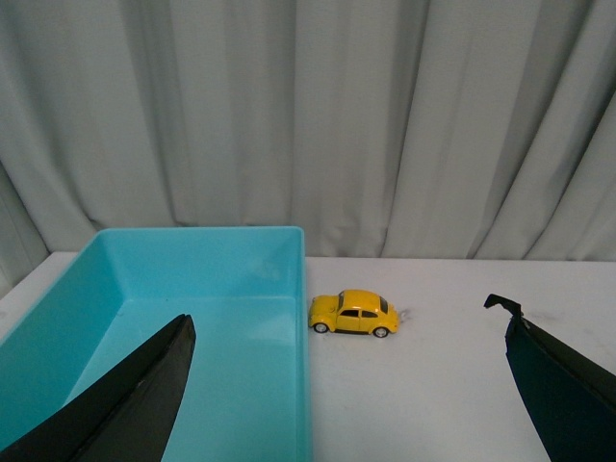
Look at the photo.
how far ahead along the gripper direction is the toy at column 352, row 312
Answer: 0.254m
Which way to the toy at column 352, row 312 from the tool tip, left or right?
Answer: Right
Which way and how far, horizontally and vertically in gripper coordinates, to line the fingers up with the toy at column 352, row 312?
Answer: Right: 0.042m; down: 0.220m
